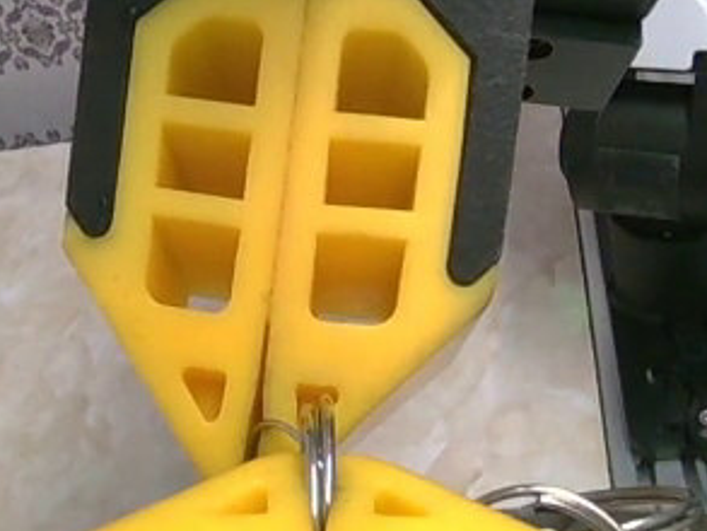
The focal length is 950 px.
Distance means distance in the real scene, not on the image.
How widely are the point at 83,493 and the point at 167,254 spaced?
1.387ft

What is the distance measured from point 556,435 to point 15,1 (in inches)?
23.36

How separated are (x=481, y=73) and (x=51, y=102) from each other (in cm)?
81.3

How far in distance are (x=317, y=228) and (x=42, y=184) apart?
68.8 cm

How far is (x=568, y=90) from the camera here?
0.538 feet

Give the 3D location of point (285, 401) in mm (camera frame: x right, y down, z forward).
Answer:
(-8, 15, 111)

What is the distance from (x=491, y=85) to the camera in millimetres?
110

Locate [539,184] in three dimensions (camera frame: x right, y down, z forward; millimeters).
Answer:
(118, -53, 610)

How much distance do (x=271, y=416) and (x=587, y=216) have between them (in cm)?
48.4

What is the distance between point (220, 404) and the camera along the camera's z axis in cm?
11.3

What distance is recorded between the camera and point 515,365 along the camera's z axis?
50.4cm

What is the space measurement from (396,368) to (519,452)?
37.0 centimetres

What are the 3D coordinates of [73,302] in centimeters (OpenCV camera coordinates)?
(-18.4, 2.4, 62.4)

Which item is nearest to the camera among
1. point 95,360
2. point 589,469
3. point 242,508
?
point 242,508

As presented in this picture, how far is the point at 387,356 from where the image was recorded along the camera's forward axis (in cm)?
11.1

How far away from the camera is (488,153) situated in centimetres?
11.0

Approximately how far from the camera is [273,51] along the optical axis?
4.35 inches

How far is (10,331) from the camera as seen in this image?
61.7 centimetres

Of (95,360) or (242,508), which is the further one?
(95,360)

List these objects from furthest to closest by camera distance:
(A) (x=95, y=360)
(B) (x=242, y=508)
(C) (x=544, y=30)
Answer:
(A) (x=95, y=360) → (C) (x=544, y=30) → (B) (x=242, y=508)

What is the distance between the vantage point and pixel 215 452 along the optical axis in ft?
0.36

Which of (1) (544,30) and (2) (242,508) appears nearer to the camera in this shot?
(2) (242,508)
